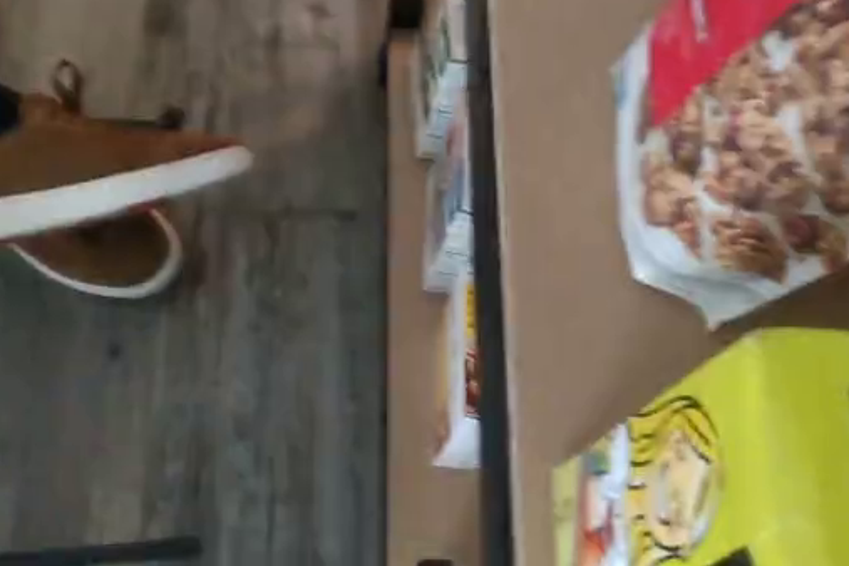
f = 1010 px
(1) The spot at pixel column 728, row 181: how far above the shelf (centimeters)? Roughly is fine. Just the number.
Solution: 7
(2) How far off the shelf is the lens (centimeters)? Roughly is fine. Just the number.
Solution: 33
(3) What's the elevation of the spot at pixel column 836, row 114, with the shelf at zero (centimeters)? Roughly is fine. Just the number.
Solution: 12
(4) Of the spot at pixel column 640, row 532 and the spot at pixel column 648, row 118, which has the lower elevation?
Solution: spot at pixel column 648, row 118
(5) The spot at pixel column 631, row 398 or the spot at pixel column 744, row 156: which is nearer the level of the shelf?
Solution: spot at pixel column 631, row 398
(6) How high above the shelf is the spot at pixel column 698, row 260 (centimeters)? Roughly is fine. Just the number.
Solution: 3
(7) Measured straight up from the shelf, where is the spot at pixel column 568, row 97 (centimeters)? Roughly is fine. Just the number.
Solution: 0
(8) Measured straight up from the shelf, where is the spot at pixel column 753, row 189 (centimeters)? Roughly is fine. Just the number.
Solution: 8
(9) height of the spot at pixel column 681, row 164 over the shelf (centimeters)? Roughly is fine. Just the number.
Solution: 5
